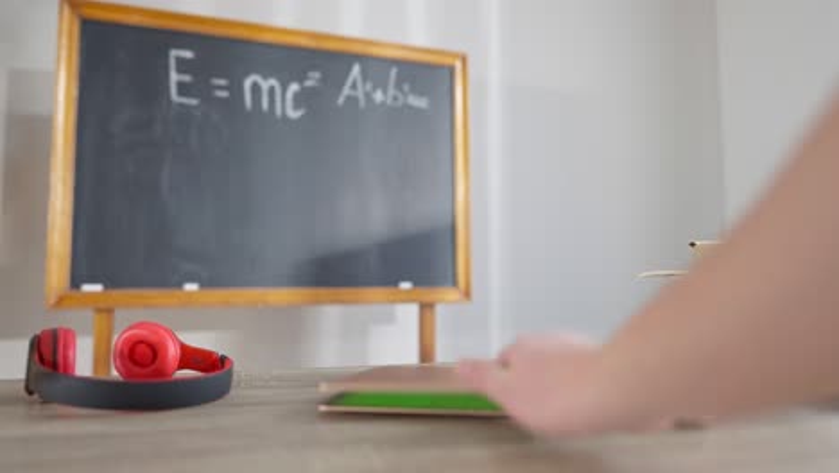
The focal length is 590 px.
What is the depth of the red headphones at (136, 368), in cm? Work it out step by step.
Edge pixels: (26, 364), (233, 364)
Physical size ≈ 19.7 cm
Size in the image = 233 − 26 = 207 px
Distance from the camera = focal length × physical size ÷ size in the image = 590 × 19.7 ÷ 207 = 56.1 cm
